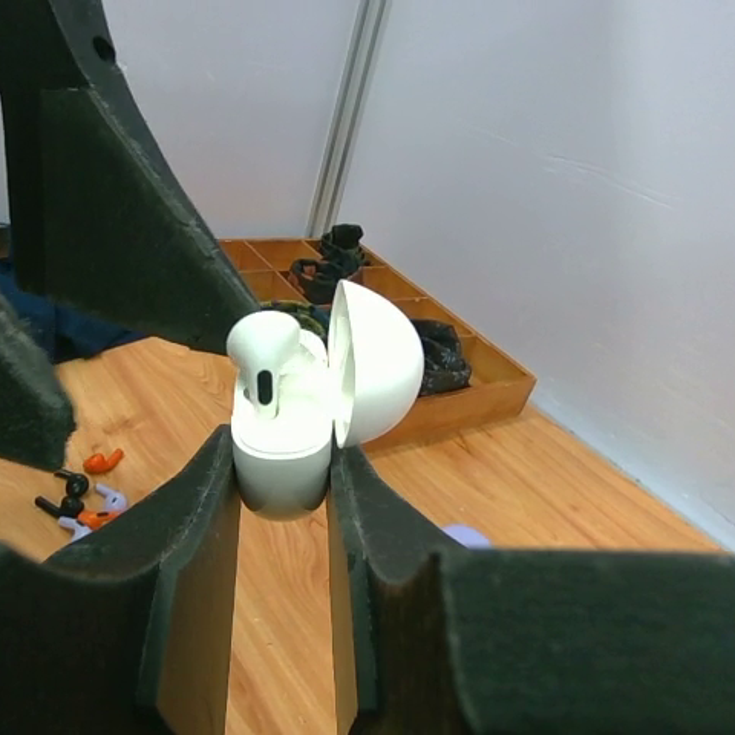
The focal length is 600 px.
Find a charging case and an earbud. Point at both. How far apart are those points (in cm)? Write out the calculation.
Charging case: pixel (349, 391), depth ≈ 11.6 cm
Earbud: pixel (264, 340), depth ≈ 12.5 cm
Offset across the image ≈ 2.0 cm
Depth offset = 12.5 - 11.6 = 0.9 cm
Total distance = √(offset across the image² + depth offset²) = √(2.0² + 0.9²) = 2.2 cm
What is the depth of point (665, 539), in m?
0.52
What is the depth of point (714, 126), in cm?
50.7
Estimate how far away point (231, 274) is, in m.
0.14
